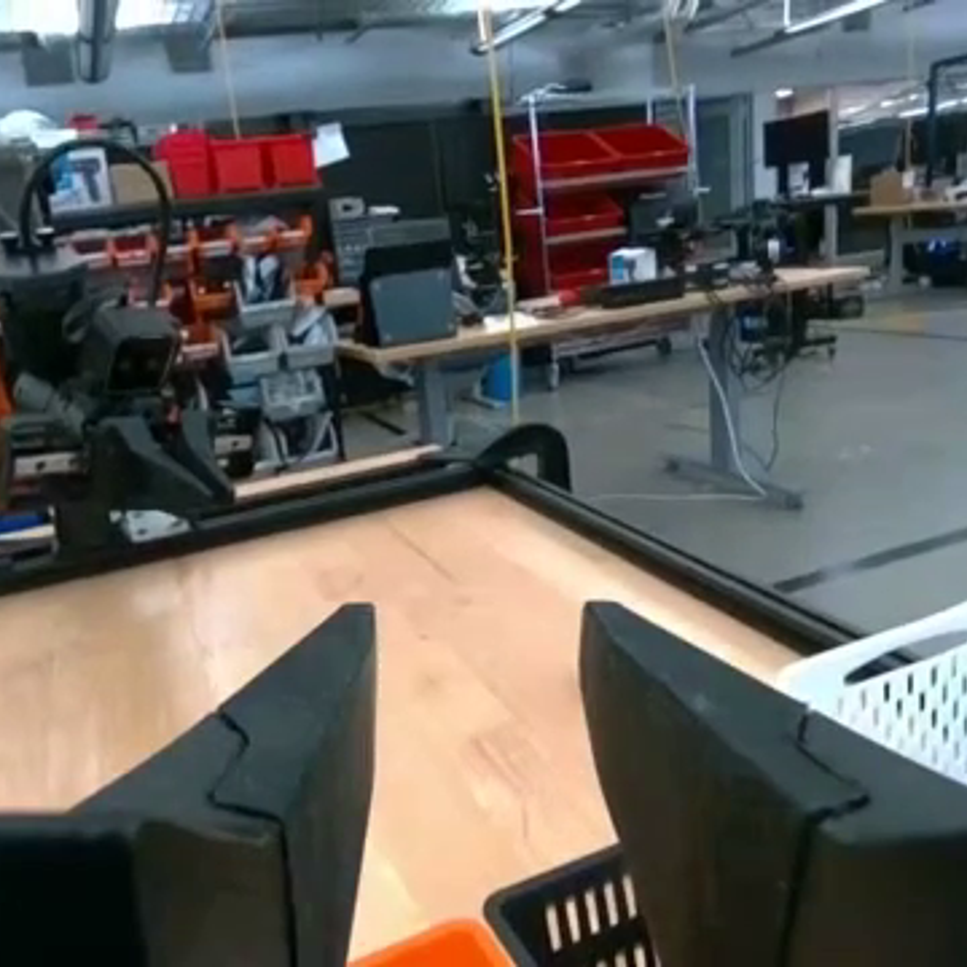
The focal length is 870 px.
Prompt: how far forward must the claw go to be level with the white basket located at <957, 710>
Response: 178 mm

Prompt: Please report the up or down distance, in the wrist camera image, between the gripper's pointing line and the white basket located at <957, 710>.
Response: 136 mm down

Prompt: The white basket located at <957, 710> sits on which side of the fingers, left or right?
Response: right

